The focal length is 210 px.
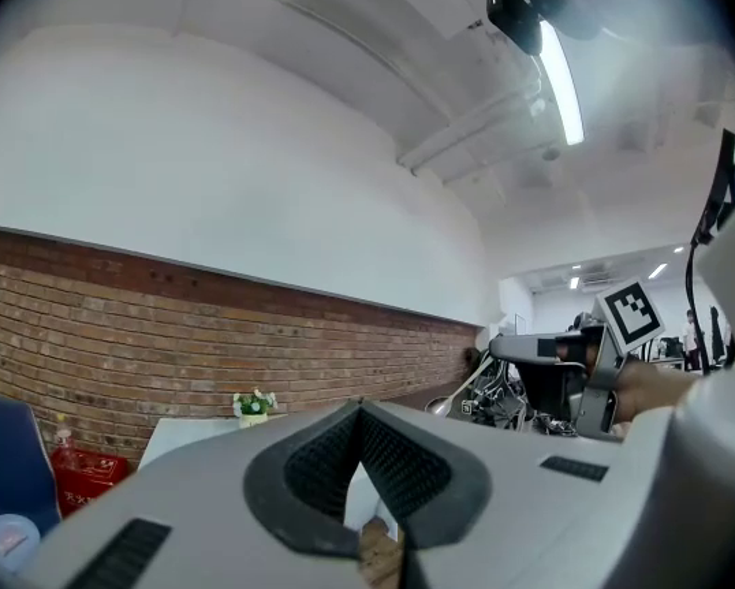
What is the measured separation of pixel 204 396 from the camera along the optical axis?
69.7 centimetres

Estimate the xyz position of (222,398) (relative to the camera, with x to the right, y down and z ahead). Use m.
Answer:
(-0.660, 0.475, 0.748)

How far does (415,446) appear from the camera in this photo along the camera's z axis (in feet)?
0.219

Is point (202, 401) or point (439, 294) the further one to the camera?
point (439, 294)

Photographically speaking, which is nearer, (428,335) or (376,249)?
(376,249)

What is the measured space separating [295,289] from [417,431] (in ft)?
3.302

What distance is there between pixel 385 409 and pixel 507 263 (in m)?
3.088

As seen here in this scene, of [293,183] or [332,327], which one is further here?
[332,327]

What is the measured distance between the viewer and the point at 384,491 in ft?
0.251

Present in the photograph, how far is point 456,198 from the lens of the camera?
7.955 ft

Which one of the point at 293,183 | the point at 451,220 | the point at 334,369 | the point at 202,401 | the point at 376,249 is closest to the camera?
the point at 202,401

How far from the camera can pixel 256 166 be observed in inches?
33.64

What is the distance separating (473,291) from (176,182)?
8.840 feet

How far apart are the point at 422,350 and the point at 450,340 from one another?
0.511 m

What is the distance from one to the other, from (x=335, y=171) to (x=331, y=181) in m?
0.091

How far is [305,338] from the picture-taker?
1.070 m

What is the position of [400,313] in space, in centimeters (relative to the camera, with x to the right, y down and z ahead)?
(26.2, 14.9, 159.8)

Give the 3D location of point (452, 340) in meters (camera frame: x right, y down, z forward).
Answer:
(0.917, 0.491, 2.102)

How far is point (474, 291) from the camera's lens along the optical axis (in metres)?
2.337

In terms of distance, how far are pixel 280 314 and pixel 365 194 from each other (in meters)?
0.955

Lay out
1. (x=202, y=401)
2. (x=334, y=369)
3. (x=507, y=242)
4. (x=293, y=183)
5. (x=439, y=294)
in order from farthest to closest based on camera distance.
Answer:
(x=507, y=242)
(x=439, y=294)
(x=334, y=369)
(x=293, y=183)
(x=202, y=401)

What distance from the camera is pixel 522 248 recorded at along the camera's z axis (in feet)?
7.808

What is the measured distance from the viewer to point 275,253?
0.887 metres
